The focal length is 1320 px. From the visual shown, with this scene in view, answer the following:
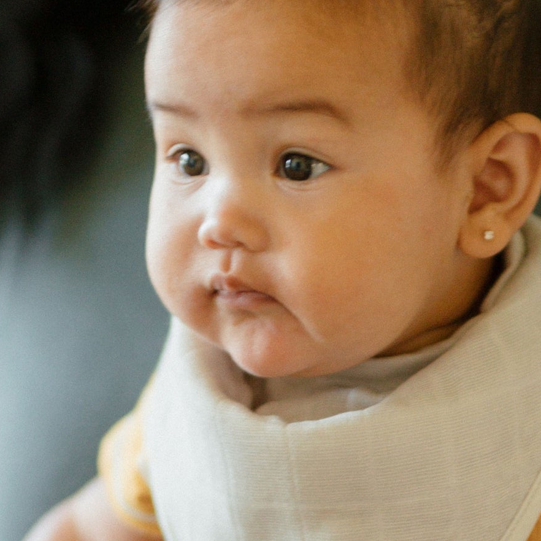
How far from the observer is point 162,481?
0.66 m

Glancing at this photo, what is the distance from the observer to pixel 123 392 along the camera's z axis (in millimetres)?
896

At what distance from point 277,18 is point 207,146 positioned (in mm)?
61

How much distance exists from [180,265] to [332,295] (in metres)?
0.07

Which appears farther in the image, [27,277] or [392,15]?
[27,277]

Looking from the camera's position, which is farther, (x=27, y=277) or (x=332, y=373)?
(x=27, y=277)

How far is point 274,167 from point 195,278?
0.20 feet

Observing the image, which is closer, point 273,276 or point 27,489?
point 273,276

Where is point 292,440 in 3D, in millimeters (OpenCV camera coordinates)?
(10, 79, 608)

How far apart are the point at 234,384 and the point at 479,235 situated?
0.47ft

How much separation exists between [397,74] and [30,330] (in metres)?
0.47

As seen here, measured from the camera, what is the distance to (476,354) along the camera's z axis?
62 cm

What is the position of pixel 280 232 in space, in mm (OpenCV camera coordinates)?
(4, -16, 556)

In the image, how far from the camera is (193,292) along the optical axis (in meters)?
0.58

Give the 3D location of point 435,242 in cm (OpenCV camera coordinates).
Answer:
(7, -1, 59)

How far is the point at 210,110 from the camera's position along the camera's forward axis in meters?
0.56

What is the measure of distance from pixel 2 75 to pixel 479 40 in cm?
58

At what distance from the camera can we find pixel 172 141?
586 millimetres

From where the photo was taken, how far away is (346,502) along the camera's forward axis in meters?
0.60

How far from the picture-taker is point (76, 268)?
0.95 meters

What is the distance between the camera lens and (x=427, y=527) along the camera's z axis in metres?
0.61
